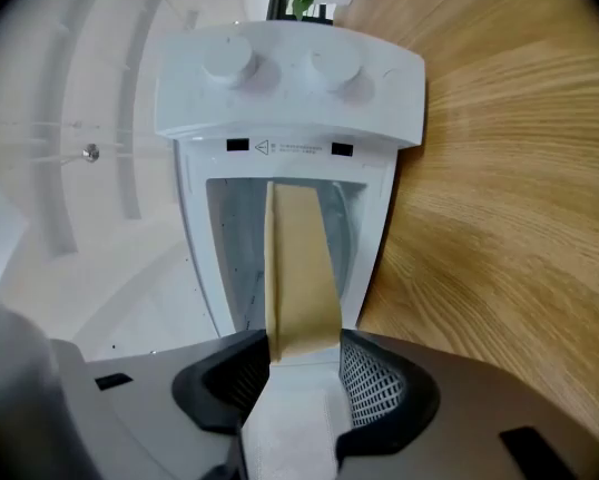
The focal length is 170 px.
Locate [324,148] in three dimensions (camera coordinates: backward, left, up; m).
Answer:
(-0.156, -0.024, 0.091)

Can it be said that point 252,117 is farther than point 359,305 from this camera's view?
No

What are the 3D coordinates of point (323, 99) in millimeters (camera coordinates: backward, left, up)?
(-111, -18, 111)

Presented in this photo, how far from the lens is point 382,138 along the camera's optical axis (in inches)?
5.34

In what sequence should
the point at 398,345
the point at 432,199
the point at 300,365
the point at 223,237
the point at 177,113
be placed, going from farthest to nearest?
the point at 300,365 > the point at 223,237 > the point at 432,199 > the point at 177,113 > the point at 398,345

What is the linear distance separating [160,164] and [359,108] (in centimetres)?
446.8

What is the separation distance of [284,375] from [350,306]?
16.4cm

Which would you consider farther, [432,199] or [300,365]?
[300,365]

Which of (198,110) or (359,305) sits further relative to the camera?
(359,305)

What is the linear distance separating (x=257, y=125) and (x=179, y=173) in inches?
3.84

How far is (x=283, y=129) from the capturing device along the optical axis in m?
0.137

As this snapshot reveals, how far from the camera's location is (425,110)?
0.126 m

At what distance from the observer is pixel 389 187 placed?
17.7 centimetres

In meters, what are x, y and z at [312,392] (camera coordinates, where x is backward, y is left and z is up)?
(-0.215, -0.019, -0.249)

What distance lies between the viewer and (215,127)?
12.5 centimetres

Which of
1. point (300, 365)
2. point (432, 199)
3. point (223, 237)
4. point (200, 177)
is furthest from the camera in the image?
point (300, 365)

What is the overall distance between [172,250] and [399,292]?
83.84 inches

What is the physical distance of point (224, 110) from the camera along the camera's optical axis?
0.373ft

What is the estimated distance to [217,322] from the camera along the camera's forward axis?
23.5 centimetres

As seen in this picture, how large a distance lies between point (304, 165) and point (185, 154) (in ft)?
0.404

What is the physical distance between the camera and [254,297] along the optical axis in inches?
15.75

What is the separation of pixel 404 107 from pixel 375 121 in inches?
1.34

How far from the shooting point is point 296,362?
0.256m
